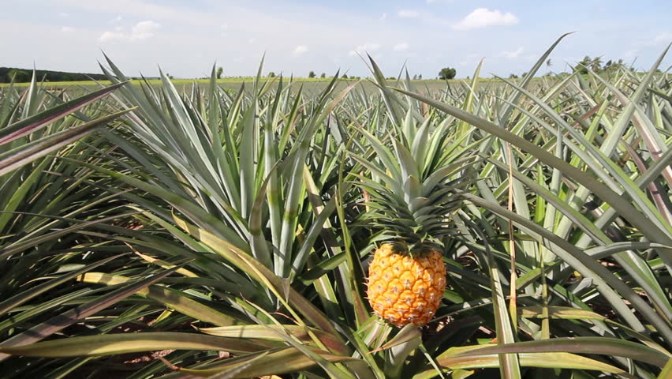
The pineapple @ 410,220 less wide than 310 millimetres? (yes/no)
Yes.

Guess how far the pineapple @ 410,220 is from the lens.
Its depth is about 698 millimetres.

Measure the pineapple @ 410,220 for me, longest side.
Roughly 320 millimetres.

